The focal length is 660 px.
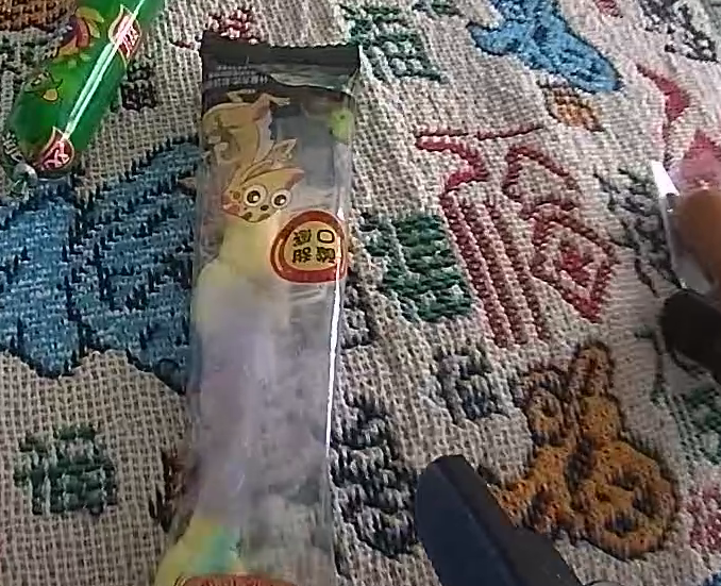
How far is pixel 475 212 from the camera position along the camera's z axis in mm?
177

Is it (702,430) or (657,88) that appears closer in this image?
(702,430)

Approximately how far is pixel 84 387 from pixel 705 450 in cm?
16.3

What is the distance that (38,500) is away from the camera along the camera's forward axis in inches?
4.65

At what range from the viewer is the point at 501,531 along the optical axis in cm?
9.1

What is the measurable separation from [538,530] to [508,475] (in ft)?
0.049

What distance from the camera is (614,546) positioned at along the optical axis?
0.473 ft

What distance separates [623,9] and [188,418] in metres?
0.245

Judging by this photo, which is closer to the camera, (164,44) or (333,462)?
(333,462)

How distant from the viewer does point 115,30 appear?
154 millimetres

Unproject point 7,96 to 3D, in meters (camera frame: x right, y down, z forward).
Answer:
(-0.097, -0.057, 0.160)

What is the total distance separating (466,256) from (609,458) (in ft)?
0.209

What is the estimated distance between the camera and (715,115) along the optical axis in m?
0.233

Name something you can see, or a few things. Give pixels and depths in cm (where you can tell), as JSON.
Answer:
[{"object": "long black gummy candy packet", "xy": [268, 365]}, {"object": "tablecloth", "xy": [550, 35], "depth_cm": 22.6}, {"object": "green sausage stick", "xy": [87, 56], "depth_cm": 14.5}]

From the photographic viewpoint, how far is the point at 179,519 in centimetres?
12.3

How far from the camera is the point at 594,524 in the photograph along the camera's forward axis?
14.6 cm

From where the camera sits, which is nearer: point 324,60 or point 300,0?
point 324,60

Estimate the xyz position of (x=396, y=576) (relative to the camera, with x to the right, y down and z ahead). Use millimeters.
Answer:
(10, 59, 130)
